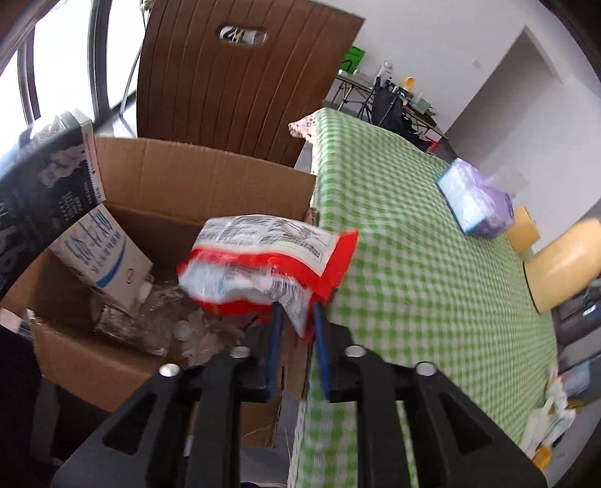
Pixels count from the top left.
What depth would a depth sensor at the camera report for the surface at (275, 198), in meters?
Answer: 0.235 metres.
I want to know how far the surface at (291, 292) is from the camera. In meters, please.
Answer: 0.112 metres.
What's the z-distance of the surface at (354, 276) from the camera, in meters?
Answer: 0.159 metres.
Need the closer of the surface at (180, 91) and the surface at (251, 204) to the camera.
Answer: The surface at (251, 204).
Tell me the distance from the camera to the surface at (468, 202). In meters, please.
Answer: 0.250 metres.
